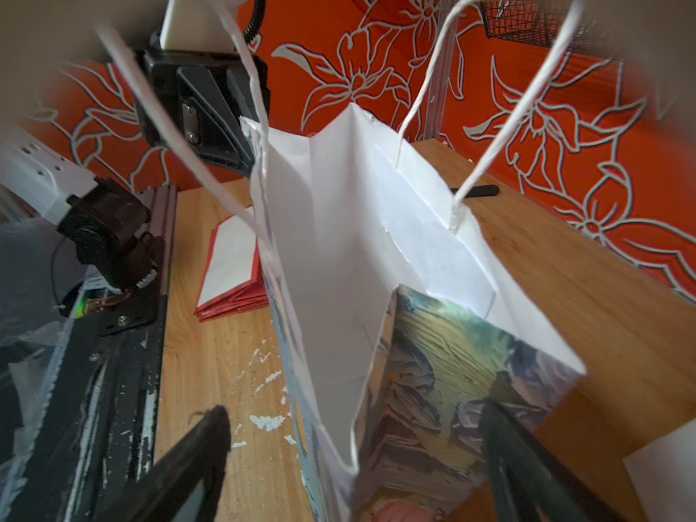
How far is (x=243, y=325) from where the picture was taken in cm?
42.0

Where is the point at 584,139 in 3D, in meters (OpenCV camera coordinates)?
(0.436, -0.208, 0.520)

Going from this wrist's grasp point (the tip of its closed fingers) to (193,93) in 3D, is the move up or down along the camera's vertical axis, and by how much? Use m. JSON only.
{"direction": "up", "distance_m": 0.159}

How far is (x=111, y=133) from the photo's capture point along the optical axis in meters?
0.622

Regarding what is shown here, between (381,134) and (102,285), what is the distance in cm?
52.5

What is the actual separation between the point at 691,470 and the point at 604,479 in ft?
0.208

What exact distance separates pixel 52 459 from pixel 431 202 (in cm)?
44.1

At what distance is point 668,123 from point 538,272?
0.268 m

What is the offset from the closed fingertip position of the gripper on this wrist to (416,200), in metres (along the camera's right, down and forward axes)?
(0.036, -0.080, 0.066)

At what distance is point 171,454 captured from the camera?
0.074 m

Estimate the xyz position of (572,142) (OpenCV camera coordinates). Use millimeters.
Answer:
(429, -210, 541)

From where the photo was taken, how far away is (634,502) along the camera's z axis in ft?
0.864

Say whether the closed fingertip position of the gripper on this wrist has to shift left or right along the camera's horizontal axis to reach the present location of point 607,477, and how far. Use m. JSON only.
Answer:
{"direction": "right", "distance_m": 0.245}

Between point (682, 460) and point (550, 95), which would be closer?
point (682, 460)

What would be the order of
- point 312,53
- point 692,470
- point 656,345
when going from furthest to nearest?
point 312,53, point 656,345, point 692,470

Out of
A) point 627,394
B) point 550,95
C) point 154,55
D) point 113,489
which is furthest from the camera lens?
point 550,95

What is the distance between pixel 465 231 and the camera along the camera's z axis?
13.3cm

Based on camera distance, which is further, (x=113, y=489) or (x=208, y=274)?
(x=208, y=274)

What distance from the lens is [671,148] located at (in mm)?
418

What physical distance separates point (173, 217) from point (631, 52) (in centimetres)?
85.2

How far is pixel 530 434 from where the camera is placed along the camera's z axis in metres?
0.077

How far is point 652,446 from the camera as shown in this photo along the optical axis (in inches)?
10.83

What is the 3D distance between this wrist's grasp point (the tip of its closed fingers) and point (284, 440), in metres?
0.261

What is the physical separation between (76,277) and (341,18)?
71.1 centimetres

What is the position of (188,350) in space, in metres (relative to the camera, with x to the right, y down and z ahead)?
(-0.210, 0.110, 0.394)

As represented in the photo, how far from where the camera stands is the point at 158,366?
383 millimetres

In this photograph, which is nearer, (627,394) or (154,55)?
(154,55)
